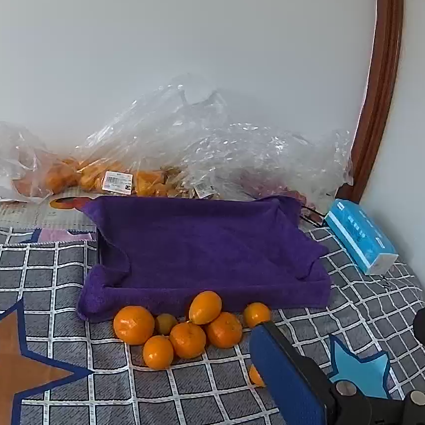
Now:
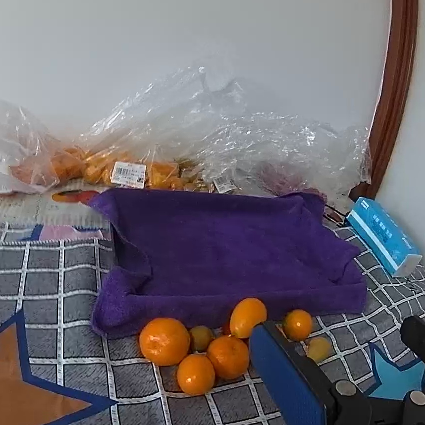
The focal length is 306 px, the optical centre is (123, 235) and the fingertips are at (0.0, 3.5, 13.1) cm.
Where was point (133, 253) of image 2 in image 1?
[116, 253]
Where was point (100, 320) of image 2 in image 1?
[83, 308]
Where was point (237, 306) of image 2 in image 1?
[195, 298]
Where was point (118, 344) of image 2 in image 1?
[97, 326]
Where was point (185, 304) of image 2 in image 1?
[154, 295]
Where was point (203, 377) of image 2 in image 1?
[163, 355]
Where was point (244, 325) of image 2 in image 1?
[200, 313]
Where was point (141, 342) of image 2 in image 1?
[114, 325]
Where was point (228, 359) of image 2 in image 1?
[185, 341]
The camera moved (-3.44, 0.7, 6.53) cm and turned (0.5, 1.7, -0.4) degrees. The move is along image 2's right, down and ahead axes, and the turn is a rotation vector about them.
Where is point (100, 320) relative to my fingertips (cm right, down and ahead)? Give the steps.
Same point in image 1: (83, 308)
Lens distortion: small
With the camera's turn undone = (83, 308) rotated by (-0.5, -1.7, 0.4) degrees = (73, 311)
Shift in x = 73 - 100 = -27 px
Pixels from centre = 73 - 123 = -50 px
Depth = (focal length * move right - pixels from centre * move ahead) / shift = (306 * (-3.44) - (-50) * 6.53) / (-27) = (-1052.64 - (-326.5)) / (-27) = -726.14 / (-27) = 26.9 cm
Right of the camera: about -2.1 cm
Down from the camera: about 7.7 cm
Offset = (right, down, depth) - fingertips = (-2.1, 7.7, 26.9) - (0.0, 3.5, 13.1) = (-2.1, 4.2, 13.8) cm
Would the fingertips close on that exact spot? no
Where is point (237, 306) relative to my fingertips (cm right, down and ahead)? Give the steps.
Same point in image 1: (195, 298)
Lens distortion: too large to triangulate
Depth by eye: about 25.7 cm
Right of the camera: about 10.2 cm
Down from the camera: about 6.4 cm
Offset = (right, down, depth) - fingertips = (10.2, 6.4, 25.7) - (0.0, 3.5, 13.1) = (10.2, 2.9, 12.6) cm
Would the fingertips close on that exact spot? no
